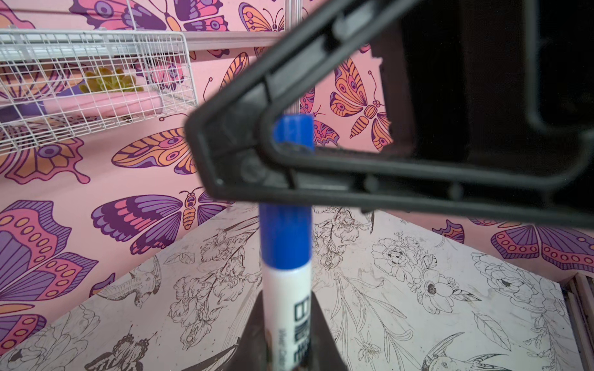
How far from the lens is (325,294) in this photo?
427 mm

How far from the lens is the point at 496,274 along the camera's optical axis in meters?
0.478

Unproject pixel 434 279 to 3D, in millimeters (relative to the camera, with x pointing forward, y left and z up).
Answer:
(463, -277, -177)

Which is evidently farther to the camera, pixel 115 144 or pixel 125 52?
pixel 115 144

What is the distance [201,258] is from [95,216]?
0.686 ft

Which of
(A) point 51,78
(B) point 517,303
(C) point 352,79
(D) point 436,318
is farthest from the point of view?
(C) point 352,79

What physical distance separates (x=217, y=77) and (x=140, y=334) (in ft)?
1.608

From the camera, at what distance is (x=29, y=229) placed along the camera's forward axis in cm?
31.8

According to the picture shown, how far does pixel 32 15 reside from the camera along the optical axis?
10.16 inches

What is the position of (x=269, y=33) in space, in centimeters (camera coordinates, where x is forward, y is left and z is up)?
(52.5, 7.0, 35.3)

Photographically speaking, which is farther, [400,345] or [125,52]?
[400,345]

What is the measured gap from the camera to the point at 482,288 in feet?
1.482

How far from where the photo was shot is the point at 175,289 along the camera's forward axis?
16.57 inches

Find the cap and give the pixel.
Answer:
(285, 234)

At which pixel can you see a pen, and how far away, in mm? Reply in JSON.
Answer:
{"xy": [287, 292], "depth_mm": 60}

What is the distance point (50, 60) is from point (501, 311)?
0.794 metres

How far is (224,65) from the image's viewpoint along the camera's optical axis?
0.494 meters

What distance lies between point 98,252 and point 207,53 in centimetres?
43.6

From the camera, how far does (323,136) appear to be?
0.703m
